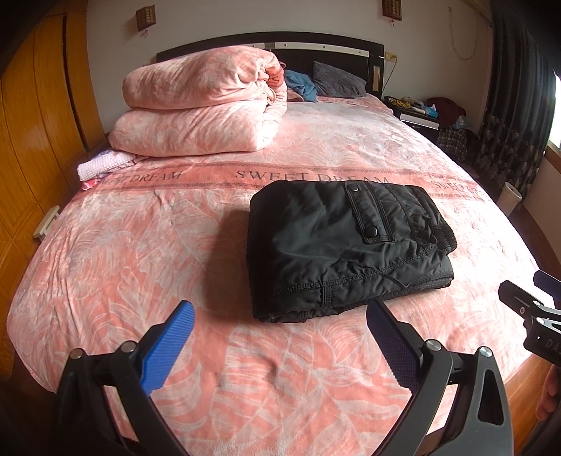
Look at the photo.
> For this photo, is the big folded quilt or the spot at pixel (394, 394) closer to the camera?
the spot at pixel (394, 394)
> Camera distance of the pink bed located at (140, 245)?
0.375m
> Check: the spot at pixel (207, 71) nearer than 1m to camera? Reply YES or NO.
YES
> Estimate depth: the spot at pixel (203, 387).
0.213m
